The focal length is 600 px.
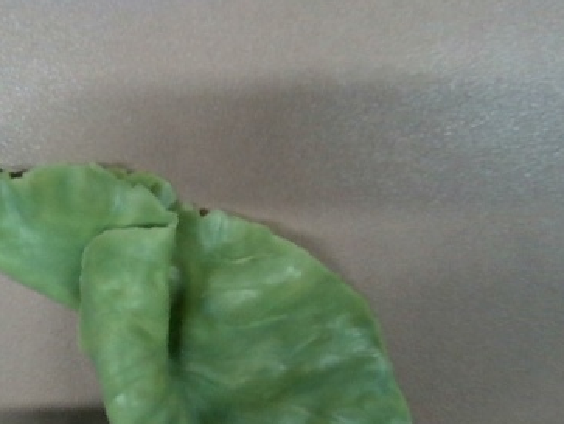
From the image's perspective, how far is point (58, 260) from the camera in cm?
14.0

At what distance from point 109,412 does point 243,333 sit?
0.122 feet

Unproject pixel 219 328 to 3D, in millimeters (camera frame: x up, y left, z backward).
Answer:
(-29, 15, -146)

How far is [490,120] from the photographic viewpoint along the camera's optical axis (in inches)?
6.63

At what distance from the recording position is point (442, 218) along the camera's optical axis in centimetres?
16.9

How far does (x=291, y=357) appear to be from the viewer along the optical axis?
14.8cm

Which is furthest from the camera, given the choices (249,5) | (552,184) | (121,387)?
(552,184)

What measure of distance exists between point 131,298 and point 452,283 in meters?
0.089

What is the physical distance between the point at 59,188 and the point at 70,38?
0.127 ft

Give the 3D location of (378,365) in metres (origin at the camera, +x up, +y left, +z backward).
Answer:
(-0.038, -0.024, -0.151)

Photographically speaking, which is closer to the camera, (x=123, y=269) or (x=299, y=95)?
(x=123, y=269)

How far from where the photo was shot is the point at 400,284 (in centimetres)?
16.9

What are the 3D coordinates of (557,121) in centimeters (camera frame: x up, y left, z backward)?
(2.3, -7.2, -17.2)

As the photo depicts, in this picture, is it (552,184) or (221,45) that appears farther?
(552,184)

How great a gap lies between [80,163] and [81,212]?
0.019 metres

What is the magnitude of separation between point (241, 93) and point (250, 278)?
0.047m

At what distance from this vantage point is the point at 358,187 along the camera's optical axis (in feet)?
0.538

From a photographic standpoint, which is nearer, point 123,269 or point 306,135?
point 123,269

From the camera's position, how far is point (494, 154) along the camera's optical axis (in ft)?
0.557

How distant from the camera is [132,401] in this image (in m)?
0.134

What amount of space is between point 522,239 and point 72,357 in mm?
127

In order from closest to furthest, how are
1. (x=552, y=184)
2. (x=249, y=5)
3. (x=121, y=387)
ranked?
(x=121, y=387) → (x=249, y=5) → (x=552, y=184)

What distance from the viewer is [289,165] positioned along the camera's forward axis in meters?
0.160
